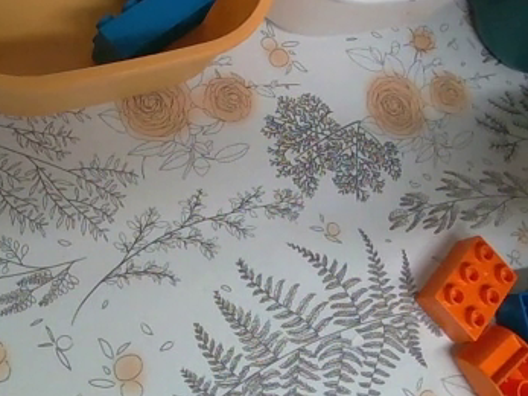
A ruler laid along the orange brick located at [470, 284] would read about 50 mm.
